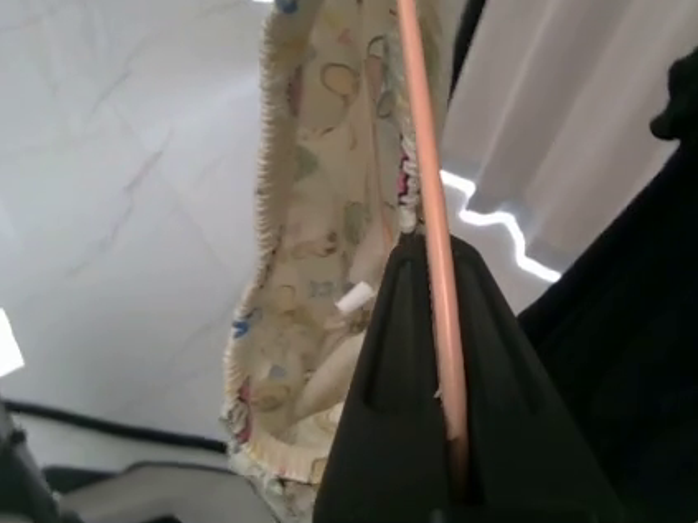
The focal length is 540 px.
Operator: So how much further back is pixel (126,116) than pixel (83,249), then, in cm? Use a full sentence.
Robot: How much farther pixel (126,116) is than pixel (83,249) from the camera: 27cm.
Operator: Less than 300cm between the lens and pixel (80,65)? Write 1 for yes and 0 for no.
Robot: 1
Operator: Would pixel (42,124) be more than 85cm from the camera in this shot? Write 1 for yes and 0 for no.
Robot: 1
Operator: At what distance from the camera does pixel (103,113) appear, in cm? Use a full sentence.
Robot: Seen from the camera, pixel (103,113) lies at a depth of 146cm.
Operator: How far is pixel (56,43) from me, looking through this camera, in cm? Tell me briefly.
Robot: The depth at pixel (56,43) is 156cm.
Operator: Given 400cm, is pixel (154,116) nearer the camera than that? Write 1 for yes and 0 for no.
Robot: 1
